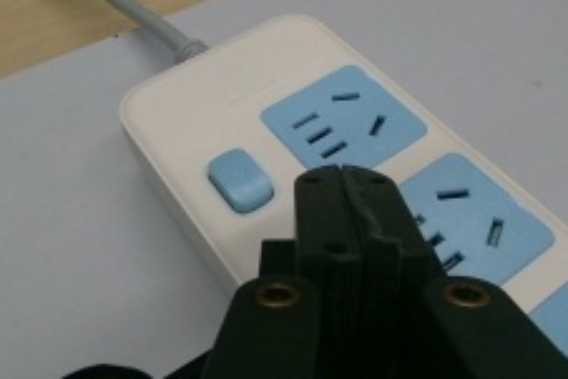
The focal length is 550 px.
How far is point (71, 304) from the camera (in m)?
0.15
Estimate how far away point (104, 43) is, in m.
0.22
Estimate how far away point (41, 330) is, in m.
0.15
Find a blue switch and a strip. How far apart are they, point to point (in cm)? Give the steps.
Blue switch: pixel (240, 179), depth ≈ 13.6 cm
Strip: pixel (184, 106), depth ≈ 15.4 cm
Gap in the image plane ≈ 2.8 cm
Depth gap = 15.4 − 13.6 = 1.8 cm
Total distance = √(gap in the image plane² + depth gap²) = √(2.8² + 1.8²) = 3.3 cm
